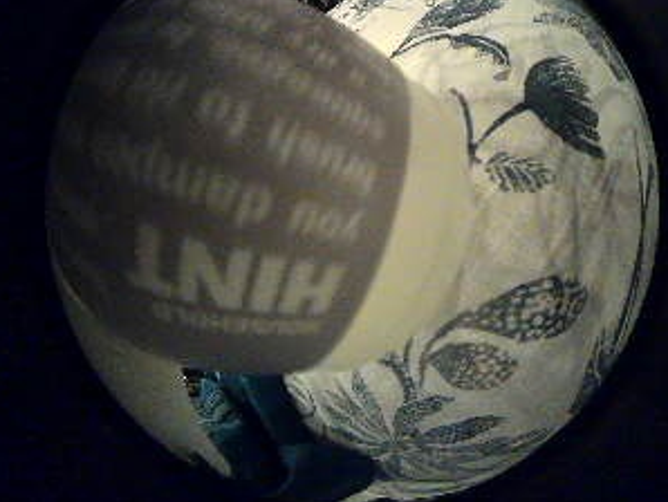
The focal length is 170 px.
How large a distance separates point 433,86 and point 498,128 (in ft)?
0.100

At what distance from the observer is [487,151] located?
29 mm

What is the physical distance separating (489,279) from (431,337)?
0.024 meters

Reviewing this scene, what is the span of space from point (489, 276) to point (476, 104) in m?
0.051

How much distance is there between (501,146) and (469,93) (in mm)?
23

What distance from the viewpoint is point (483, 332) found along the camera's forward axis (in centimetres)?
3.4

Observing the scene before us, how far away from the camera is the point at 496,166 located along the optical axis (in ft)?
0.091

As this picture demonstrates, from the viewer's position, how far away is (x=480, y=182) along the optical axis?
0.105 feet

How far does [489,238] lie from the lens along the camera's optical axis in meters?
0.032

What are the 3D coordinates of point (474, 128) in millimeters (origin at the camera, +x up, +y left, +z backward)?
(33, -41, -29)

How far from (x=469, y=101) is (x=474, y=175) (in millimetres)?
26

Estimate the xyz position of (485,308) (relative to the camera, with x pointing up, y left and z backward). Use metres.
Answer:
(-0.018, -0.038, -0.034)

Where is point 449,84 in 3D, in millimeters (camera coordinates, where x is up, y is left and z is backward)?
(55, -40, -30)

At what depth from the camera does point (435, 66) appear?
3.1cm

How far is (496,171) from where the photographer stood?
2.8 cm

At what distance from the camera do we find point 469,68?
0.022m

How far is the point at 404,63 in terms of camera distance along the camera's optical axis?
0.131ft
